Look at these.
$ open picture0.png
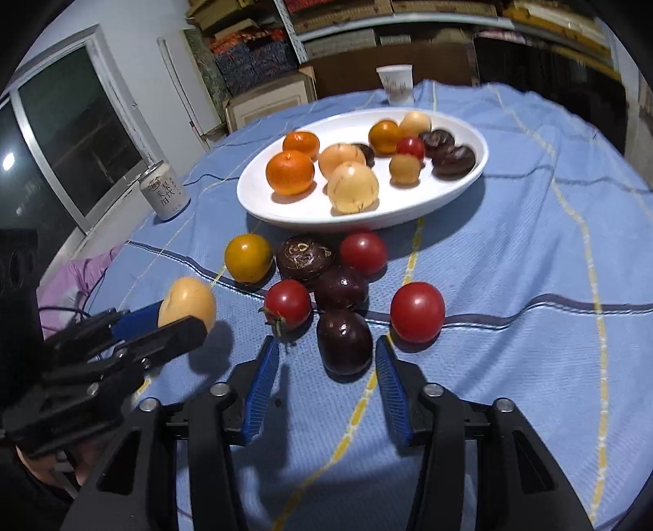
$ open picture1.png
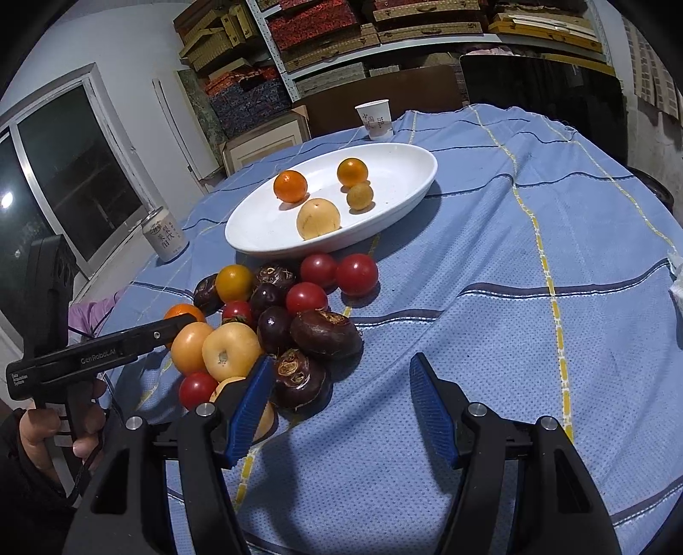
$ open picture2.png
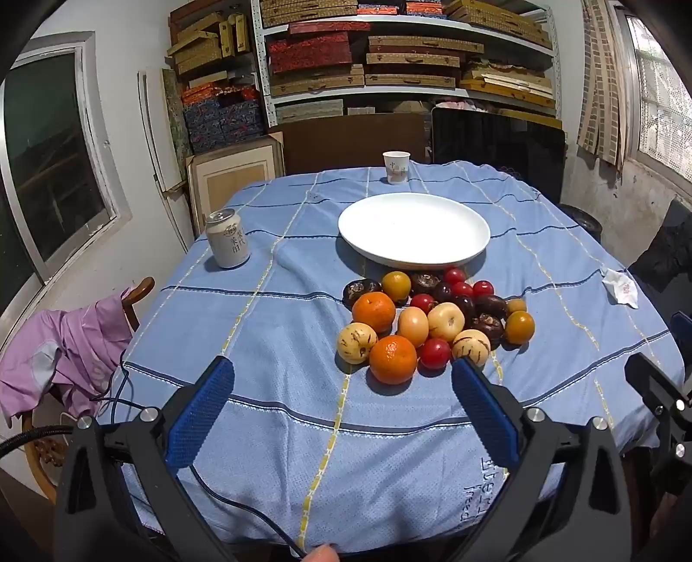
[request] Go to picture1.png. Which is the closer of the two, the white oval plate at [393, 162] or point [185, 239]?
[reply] The white oval plate at [393, 162]
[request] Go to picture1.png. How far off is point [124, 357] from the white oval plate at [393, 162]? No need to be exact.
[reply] Around 0.35 m
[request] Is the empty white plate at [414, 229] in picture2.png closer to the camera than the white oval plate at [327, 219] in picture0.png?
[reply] Nope
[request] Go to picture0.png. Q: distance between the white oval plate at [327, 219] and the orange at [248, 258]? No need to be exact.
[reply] Around 0.06 m
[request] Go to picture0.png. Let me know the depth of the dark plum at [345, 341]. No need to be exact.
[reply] Around 0.11 m
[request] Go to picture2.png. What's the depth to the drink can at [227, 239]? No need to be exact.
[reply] Around 0.39 m
